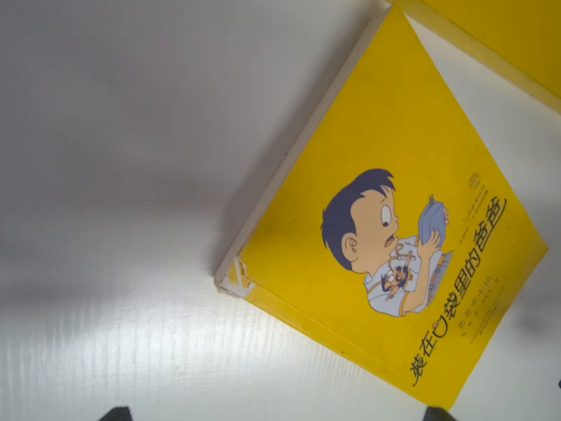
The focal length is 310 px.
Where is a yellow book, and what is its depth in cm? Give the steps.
Pixel: (386, 249)
Opposite edges: (328, 347), (467, 119)
Apparent size = sqrt((467 - 328)**2 + (347 - 119)**2) = 267 px
Real size ~ 14.0 cm
Depth = focal length * real size / apparent size = 310 * 14.0 / 267 = 16.3 cm
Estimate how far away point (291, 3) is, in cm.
13.4
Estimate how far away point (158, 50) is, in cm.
11.8
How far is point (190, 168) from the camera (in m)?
0.132
